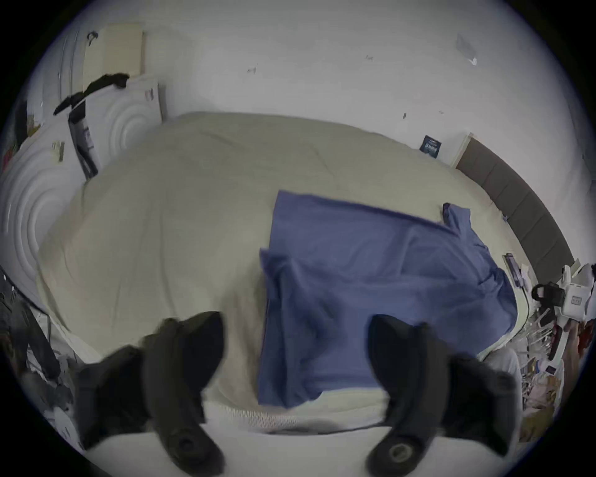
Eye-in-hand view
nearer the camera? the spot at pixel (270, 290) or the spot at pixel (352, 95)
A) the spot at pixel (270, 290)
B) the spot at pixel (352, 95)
A) the spot at pixel (270, 290)
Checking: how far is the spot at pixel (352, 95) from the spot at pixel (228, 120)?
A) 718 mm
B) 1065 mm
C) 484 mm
A) 718 mm
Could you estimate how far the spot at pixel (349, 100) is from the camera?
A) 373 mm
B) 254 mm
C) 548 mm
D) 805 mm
D) 805 mm
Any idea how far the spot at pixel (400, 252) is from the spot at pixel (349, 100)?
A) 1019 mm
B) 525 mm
A) 1019 mm
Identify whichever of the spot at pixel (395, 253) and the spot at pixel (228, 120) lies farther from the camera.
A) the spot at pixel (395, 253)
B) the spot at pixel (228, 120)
B) the spot at pixel (228, 120)
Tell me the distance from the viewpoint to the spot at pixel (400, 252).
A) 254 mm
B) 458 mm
A) 254 mm
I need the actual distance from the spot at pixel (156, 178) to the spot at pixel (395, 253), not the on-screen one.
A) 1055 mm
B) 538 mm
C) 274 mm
B) 538 mm
